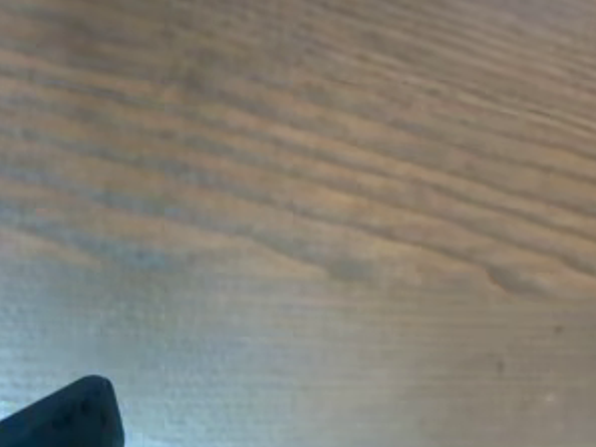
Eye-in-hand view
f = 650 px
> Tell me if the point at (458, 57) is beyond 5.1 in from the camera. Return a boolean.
True
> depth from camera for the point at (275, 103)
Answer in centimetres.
26.7 cm
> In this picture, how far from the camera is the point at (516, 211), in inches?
12.0 in
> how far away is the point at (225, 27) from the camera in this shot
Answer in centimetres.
25.8 cm
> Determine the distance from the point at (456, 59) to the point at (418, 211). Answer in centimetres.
7.2 cm
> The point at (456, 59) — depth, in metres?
0.287 m
